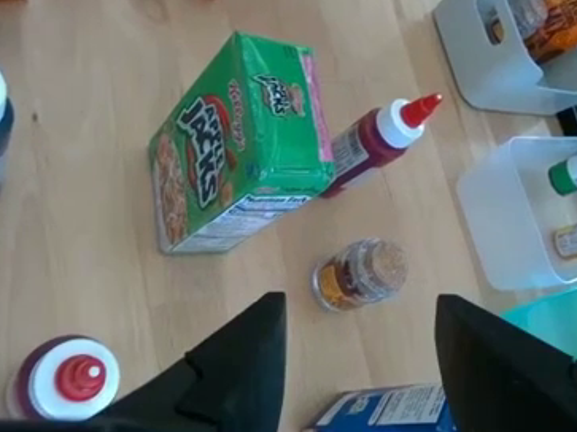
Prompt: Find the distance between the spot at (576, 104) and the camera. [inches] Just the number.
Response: 22.4

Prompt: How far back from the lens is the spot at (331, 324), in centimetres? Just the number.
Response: 34.9

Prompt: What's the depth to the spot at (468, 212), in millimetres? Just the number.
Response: 455

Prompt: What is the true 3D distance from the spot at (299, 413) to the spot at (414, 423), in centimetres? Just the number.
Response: 10.3

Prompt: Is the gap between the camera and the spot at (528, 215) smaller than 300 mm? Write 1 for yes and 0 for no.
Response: 0

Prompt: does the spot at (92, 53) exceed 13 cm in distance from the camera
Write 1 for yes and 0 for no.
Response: 1

